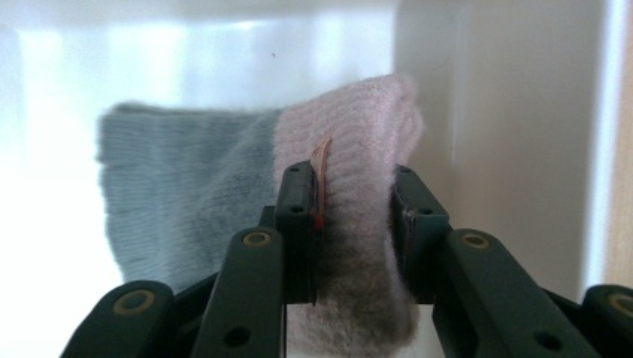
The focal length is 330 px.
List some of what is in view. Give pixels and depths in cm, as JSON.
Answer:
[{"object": "pink-and-grey glove", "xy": [359, 197], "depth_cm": 9.1}]

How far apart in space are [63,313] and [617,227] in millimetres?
282

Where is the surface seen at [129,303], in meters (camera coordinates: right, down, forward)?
(-0.034, 0.022, 0.057)

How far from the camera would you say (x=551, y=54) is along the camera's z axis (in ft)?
0.450

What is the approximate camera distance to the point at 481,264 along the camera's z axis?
65mm

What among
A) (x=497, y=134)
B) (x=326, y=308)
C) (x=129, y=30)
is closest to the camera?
(x=326, y=308)

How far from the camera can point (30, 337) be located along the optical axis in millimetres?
187

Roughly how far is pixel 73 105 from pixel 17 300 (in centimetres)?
11.9

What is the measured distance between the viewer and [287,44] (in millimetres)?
152

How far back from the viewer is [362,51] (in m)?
0.147

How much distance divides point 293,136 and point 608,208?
0.451 feet

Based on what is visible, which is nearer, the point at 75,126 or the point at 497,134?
the point at 497,134

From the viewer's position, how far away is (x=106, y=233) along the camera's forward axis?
17.3cm

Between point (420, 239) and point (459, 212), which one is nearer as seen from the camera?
point (420, 239)

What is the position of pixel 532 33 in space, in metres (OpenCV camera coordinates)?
(0.092, -0.063, 0.138)

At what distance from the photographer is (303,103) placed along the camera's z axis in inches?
5.14

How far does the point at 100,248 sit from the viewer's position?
176 mm
